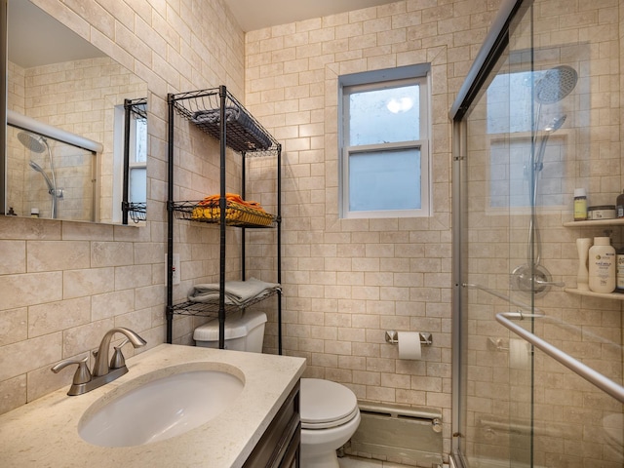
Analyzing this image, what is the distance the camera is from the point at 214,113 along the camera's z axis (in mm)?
1304

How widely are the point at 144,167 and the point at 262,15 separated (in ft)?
4.73

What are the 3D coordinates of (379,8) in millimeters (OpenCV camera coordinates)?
(429, -1428, 1729)

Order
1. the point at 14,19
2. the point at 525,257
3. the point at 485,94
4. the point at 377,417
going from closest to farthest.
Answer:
1. the point at 14,19
2. the point at 525,257
3. the point at 485,94
4. the point at 377,417

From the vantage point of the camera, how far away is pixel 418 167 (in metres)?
1.78

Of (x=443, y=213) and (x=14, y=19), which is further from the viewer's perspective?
(x=443, y=213)

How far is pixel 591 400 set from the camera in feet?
2.28

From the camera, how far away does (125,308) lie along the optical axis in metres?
0.99

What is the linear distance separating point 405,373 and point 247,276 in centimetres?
119

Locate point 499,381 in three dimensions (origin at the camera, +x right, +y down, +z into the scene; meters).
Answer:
(0.80, 0.63, 1.16)

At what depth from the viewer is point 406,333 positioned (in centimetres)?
160

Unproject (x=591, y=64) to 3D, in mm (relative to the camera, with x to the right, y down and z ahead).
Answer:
(720, -436, 705)

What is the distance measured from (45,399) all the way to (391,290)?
5.06 ft

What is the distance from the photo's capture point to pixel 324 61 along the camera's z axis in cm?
182

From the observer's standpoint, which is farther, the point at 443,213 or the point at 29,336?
the point at 443,213

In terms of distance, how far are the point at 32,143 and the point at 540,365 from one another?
62.8 inches

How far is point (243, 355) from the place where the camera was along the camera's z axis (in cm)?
100

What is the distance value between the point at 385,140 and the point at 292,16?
1.03 m

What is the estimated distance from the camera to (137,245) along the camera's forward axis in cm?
104

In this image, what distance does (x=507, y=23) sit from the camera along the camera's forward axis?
100cm

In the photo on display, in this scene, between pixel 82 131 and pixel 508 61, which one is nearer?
pixel 82 131

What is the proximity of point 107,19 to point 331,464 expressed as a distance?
6.84 feet

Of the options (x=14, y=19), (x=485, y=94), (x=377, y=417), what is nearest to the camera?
(x=14, y=19)
